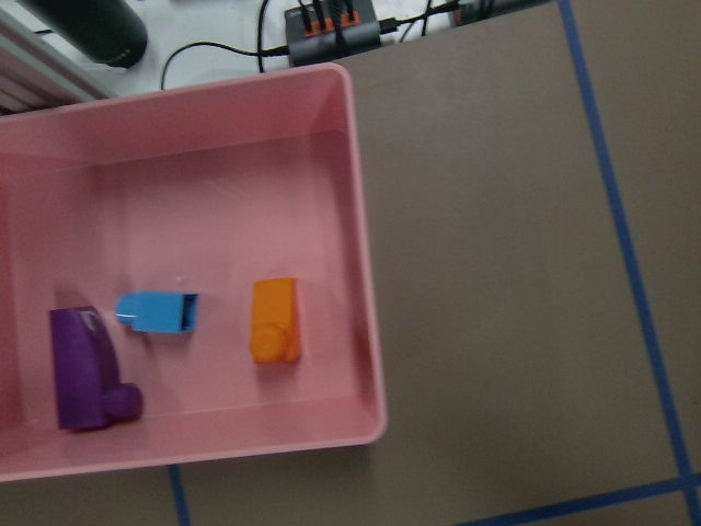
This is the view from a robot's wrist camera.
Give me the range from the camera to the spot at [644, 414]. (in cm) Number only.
38.9
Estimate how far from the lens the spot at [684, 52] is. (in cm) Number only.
40.7
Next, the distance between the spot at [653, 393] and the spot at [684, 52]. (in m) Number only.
0.274
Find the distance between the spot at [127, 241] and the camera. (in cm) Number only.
43.3
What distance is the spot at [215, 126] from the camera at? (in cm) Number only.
39.1
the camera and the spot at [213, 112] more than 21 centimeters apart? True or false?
True.
